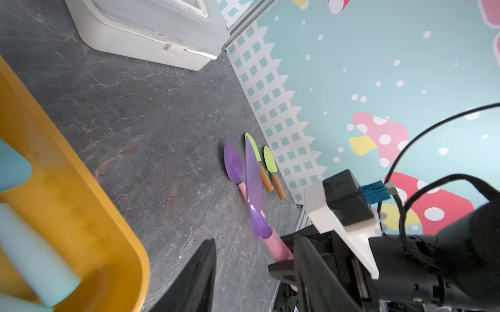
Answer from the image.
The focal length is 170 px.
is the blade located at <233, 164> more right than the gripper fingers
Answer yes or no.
No.
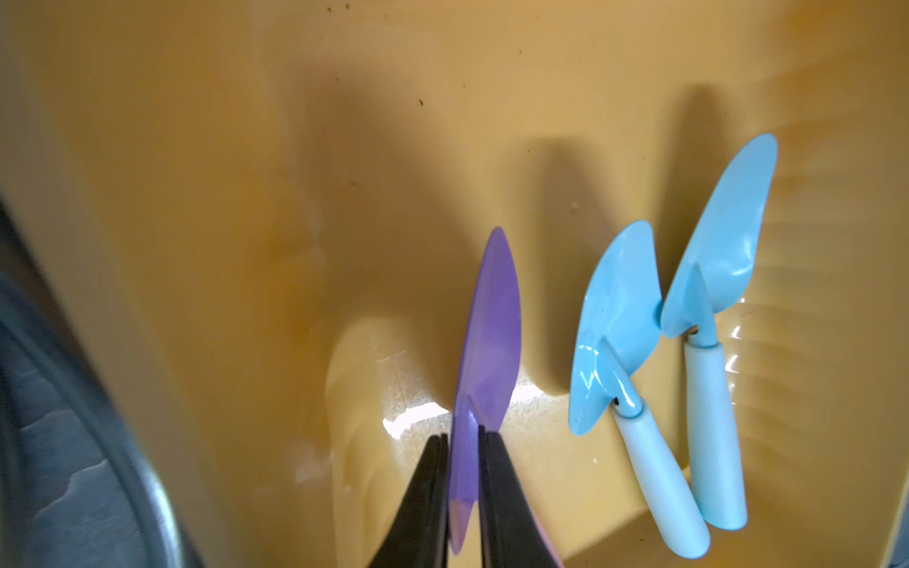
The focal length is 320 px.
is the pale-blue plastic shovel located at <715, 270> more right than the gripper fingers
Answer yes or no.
Yes.
